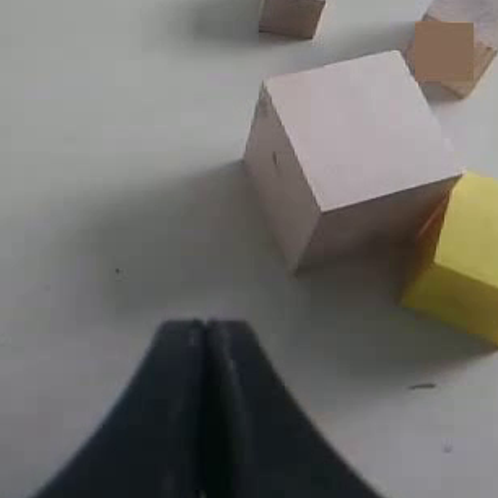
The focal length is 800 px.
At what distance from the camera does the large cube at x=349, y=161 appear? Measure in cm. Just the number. 39.0
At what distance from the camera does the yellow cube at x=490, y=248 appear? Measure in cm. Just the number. 39.7
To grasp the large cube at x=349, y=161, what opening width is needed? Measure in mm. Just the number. 106
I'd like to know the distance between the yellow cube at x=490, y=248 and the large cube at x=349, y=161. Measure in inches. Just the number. 3.3
